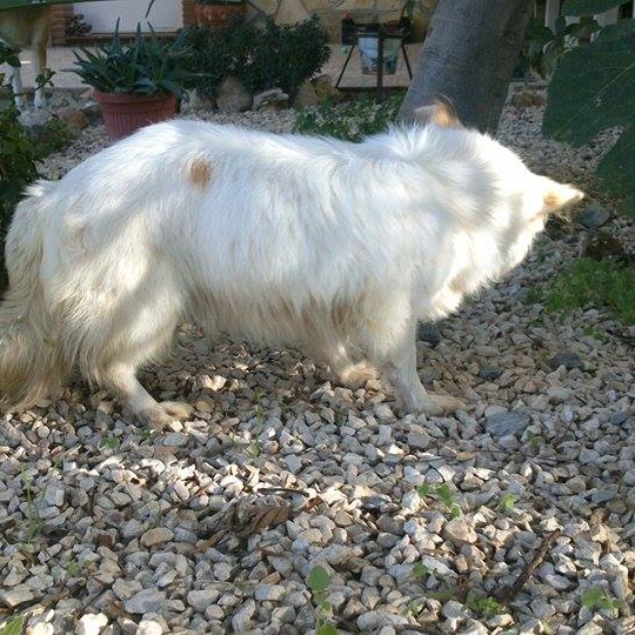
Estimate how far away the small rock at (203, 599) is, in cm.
211.3
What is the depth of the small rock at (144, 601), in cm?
210.5
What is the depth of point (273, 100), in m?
8.78
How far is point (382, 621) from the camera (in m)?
2.02
